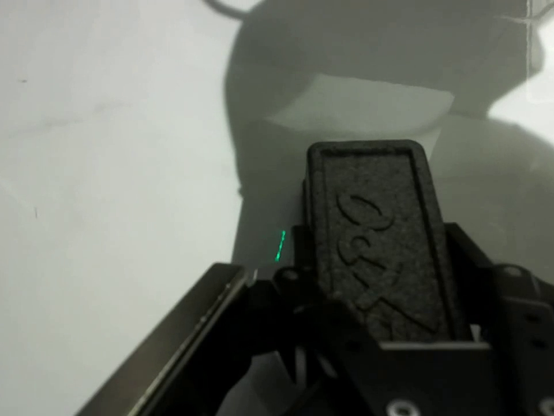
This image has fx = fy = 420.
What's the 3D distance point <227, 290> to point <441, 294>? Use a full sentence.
Point <227, 290> and point <441, 294> sit about 7.1 centimetres from each other.
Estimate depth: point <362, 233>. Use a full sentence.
Relative to the camera, point <362, 233> sits at a depth of 14.9 centimetres.
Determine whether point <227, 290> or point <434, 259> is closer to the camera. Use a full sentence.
Out of point <227, 290> and point <434, 259>, closest to the camera is point <227, 290>.
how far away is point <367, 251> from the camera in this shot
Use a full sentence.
The z-distance from the camera to point <367, 251> is 14.5 centimetres.
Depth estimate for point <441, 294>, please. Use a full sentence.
The range from the camera to point <441, 294> is 13.5 centimetres.
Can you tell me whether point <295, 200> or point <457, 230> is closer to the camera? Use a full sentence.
Out of point <295, 200> and point <457, 230>, closest to the camera is point <457, 230>.
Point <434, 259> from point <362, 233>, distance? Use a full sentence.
The direct distance between point <434, 259> and point <362, 233> works out to 2.6 centimetres.
